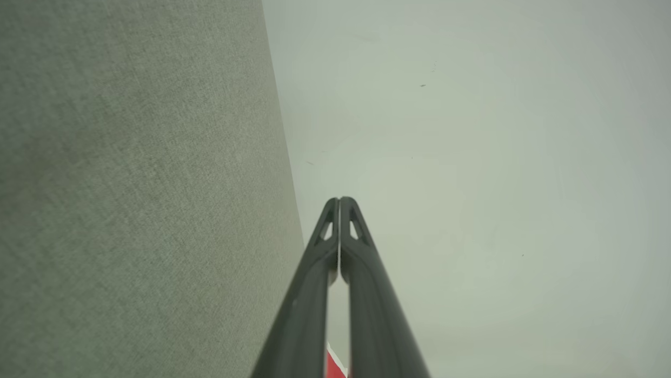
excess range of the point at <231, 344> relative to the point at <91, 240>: 13.7 cm.
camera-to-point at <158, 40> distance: 17.8 cm.
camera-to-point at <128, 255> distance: 15.2 cm.
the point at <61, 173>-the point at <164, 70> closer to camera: The point at <61, 173>.
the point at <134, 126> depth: 15.8 cm.
